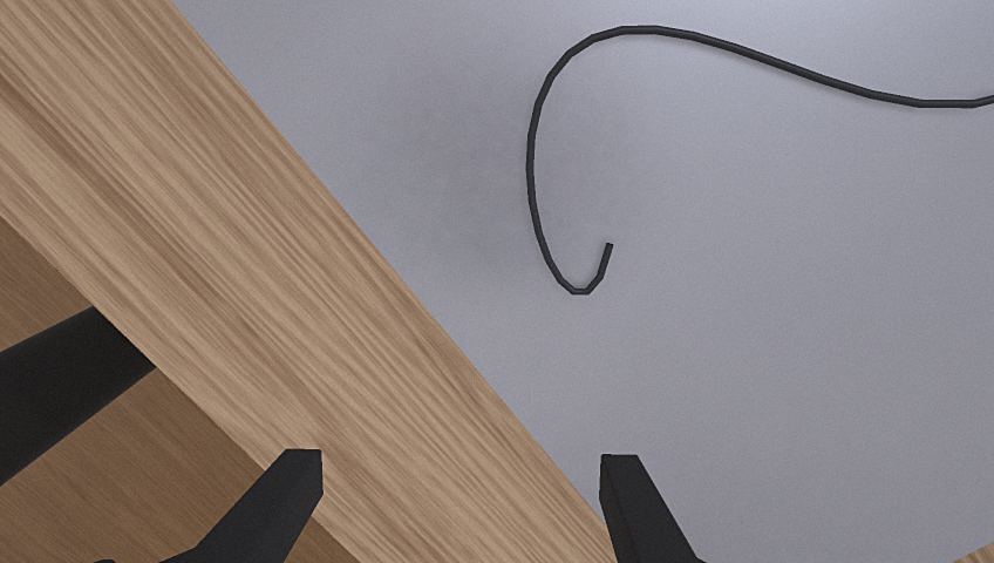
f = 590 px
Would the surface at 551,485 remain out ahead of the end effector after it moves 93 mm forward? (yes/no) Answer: yes
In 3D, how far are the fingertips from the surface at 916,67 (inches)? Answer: Looks like 10.3 in.
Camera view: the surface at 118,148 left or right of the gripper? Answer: left
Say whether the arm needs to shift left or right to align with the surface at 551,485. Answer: Right!
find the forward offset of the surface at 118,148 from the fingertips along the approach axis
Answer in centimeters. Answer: 14.6 cm from the fingertips.
